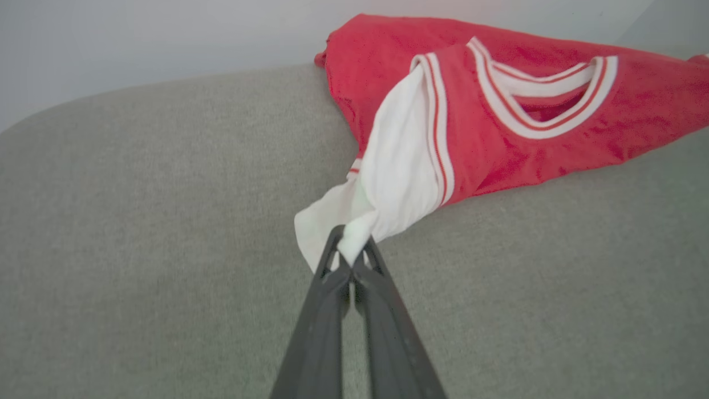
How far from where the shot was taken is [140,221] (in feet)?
0.716

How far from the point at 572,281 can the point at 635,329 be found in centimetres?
5.7

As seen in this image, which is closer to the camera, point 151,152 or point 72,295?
point 72,295

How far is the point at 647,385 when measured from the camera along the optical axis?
0.632 ft

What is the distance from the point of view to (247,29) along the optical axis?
1.100 ft

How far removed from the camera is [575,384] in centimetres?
18.8

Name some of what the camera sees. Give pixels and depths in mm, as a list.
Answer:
- pale wall (158, 32): 315 mm

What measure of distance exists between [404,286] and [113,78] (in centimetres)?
44.4

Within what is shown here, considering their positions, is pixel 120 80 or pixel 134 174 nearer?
pixel 134 174

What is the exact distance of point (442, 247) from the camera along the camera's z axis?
0.737 ft

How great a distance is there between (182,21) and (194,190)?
0.735ft

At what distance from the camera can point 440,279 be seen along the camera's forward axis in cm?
21.1

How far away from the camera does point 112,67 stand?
339 millimetres

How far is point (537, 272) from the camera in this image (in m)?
0.221

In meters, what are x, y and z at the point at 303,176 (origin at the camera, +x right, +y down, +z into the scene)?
(-0.046, -0.021, 0.250)

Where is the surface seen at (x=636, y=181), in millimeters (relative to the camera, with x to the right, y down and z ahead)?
(294, -18, 282)

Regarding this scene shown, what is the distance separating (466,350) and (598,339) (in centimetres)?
10.5
